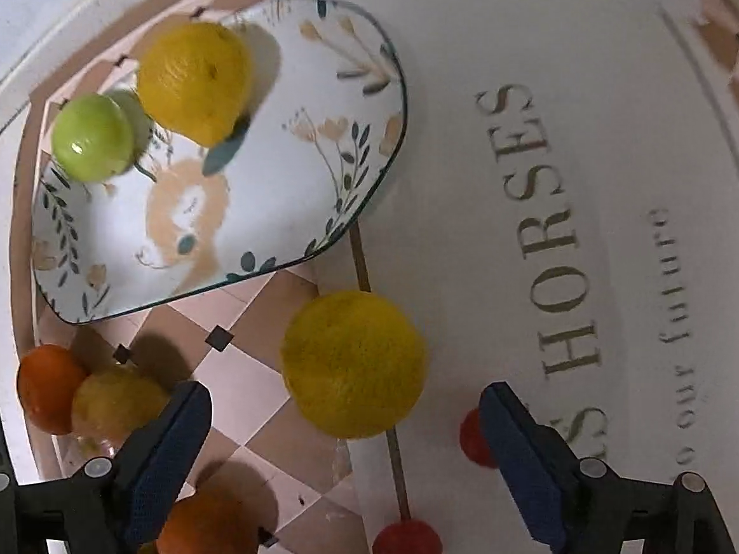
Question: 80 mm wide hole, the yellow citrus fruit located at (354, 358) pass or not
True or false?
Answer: True.

